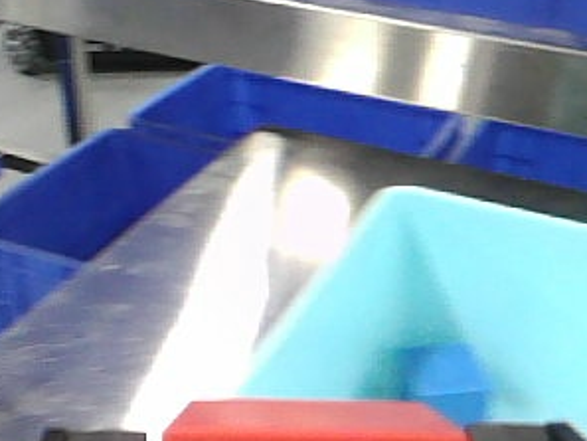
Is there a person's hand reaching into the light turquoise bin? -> No, there is no hand in the turquoise bin.
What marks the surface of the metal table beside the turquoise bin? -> Bright white glare from reflected light streaks across it.
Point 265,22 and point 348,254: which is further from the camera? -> That would be point 265,22.
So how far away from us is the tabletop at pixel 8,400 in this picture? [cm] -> It's roughly 47.9cm from the lens.
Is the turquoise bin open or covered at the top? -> Open at the top
